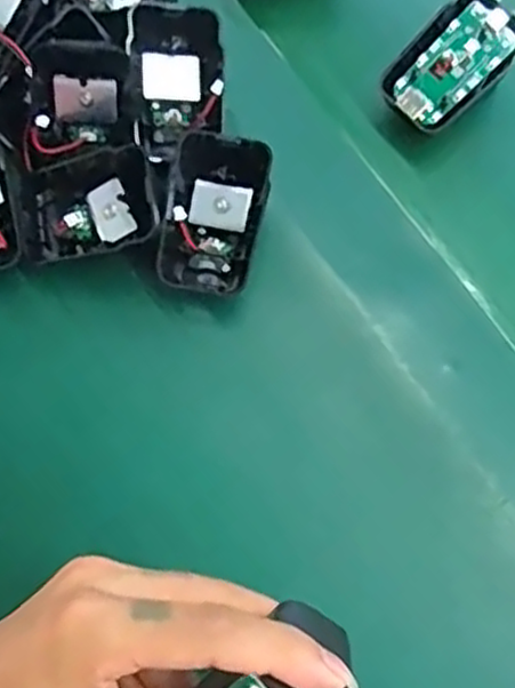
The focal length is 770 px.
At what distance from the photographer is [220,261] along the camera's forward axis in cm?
37.1

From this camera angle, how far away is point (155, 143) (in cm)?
38.9

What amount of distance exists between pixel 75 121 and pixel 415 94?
0.166 m

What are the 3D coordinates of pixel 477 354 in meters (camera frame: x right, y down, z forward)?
(0.105, 0.006, 0.365)

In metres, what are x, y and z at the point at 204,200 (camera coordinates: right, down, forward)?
(-0.024, -0.065, 0.366)

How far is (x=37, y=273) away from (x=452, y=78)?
0.224 m

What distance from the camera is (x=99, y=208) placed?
0.367 meters

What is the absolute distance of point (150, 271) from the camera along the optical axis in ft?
1.178

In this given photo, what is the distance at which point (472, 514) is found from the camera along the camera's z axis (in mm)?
334

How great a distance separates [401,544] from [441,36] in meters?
0.251

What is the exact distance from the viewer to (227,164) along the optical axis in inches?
14.11

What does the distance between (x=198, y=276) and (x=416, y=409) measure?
120 millimetres

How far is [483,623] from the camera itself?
32.0cm

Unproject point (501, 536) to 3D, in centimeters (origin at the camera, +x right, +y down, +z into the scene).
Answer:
(10.8, 8.5, 33.1)

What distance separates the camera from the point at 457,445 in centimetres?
34.5

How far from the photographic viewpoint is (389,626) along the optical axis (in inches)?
12.62
